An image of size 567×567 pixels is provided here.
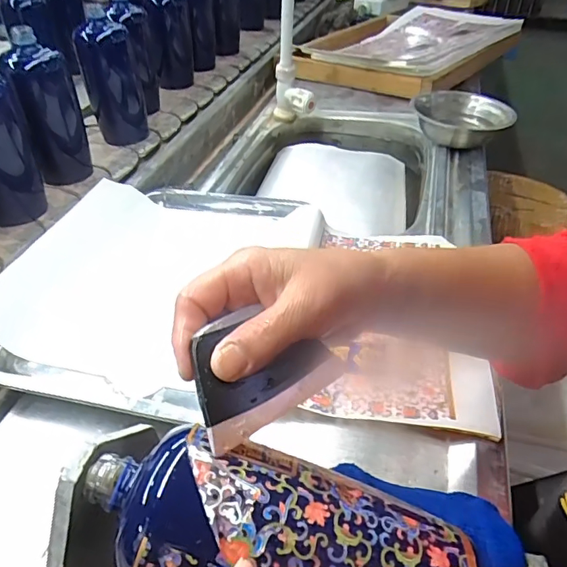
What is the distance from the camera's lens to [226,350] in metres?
0.232

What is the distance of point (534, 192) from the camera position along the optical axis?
1187 millimetres

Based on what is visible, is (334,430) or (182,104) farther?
(182,104)

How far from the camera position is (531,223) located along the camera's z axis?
1.070 meters

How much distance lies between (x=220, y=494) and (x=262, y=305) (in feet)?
0.320

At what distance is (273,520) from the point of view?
207mm

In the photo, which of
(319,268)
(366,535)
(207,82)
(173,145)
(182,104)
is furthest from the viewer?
(207,82)

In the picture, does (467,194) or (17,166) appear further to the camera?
(467,194)

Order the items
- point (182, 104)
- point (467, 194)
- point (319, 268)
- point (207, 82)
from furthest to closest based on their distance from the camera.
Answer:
point (207, 82) → point (182, 104) → point (467, 194) → point (319, 268)

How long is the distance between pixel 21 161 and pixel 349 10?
1.330m

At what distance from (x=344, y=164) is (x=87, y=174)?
43.3cm

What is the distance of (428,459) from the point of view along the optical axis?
1.226ft

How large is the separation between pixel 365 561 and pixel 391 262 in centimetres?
15.9

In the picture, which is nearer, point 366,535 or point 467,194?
point 366,535

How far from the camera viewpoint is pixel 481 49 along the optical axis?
1.046m

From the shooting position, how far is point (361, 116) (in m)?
0.962

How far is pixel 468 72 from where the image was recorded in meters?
1.063

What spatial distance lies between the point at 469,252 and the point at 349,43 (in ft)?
3.909

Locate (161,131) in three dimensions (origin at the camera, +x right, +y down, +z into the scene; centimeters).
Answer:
(-20.9, -26.0, 84.0)

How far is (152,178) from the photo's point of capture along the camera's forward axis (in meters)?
0.708

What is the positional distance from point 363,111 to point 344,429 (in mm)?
745

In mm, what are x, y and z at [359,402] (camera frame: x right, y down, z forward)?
(65, 102, 406)

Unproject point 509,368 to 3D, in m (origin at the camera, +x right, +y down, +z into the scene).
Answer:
(0.171, 0.064, 0.360)
